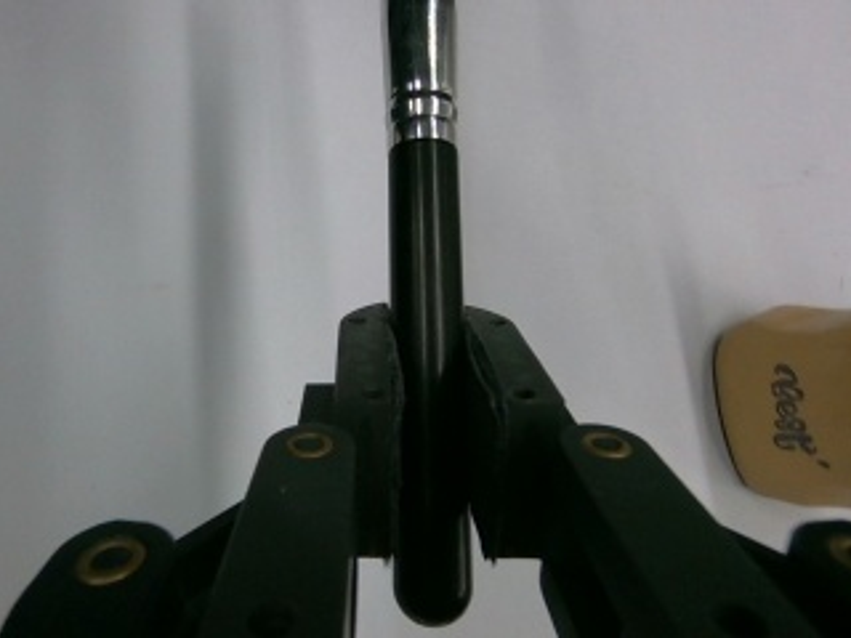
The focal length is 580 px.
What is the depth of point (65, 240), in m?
0.166
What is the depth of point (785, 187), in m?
0.301
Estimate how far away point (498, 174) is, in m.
0.230
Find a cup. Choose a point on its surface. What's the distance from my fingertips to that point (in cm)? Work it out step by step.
Where the fingertips would meet: pixel (417, 352), depth ≈ 11.2 cm
Cup: pixel (825, 421), depth ≈ 20.7 cm
Forward = object depth - fingertip depth = 20.7 - 11.2 = 9.5 cm
Right of the fingertips ≈ 15.5 cm
Down from the fingertips ≈ 3.1 cm
Total distance = √(forward² + right² + down²) = √(9.5² + 15.5² + 3.1²) = 18.4 cm
